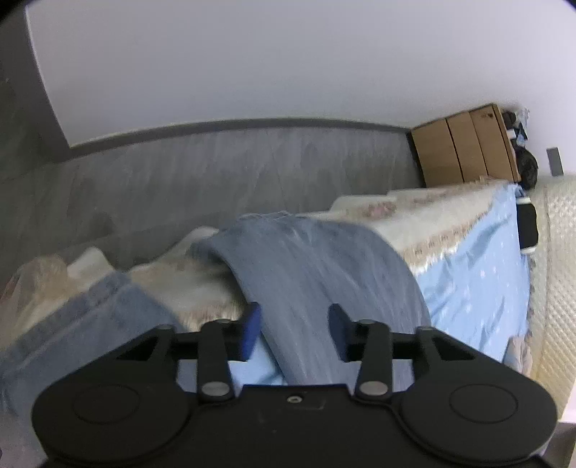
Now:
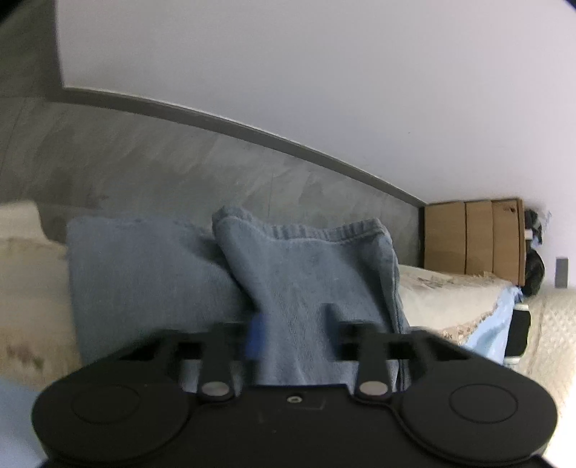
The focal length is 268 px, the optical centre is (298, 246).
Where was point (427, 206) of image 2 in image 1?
[412, 130]
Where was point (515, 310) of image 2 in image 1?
[518, 204]
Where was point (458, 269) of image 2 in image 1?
[457, 177]
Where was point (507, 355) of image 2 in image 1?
[522, 247]
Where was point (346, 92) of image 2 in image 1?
[318, 67]
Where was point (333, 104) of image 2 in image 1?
[309, 79]
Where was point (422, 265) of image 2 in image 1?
[422, 182]
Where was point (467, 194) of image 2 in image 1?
[445, 111]
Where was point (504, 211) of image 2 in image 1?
[483, 118]
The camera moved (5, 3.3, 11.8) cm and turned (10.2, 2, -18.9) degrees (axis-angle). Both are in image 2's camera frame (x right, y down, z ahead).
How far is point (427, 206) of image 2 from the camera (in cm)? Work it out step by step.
In image 1: (412, 130)
Lens distortion: too large to triangulate
Depth: about 125.9 cm
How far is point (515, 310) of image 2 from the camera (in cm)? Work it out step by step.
In image 1: (518, 204)
Lens distortion: too large to triangulate
Depth: about 88.9 cm
